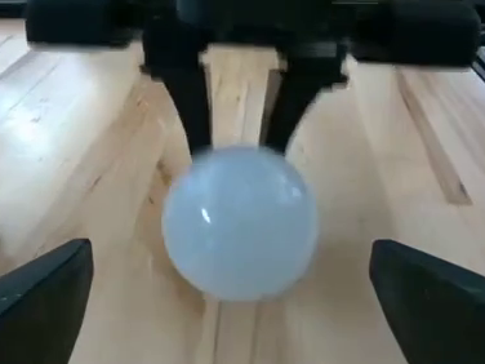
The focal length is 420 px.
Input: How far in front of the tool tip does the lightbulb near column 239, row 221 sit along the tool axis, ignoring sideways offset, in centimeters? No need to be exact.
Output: 4
